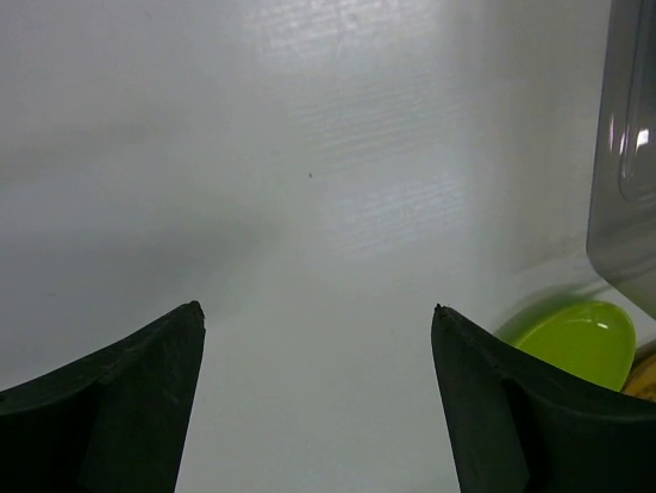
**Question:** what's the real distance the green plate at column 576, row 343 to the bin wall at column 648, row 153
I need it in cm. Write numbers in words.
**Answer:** fifteen centimetres

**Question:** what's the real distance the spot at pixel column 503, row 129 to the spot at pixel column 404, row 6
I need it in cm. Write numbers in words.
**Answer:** nine centimetres

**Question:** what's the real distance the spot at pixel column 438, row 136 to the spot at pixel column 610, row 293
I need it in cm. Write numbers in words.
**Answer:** twenty-one centimetres

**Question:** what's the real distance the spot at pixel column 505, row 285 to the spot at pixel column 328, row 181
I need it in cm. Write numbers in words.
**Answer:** fifteen centimetres

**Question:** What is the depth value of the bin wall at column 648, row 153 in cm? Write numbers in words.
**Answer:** thirty centimetres

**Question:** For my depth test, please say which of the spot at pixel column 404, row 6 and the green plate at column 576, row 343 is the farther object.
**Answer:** the green plate at column 576, row 343

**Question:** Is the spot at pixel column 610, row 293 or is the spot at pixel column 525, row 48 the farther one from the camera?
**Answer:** the spot at pixel column 610, row 293

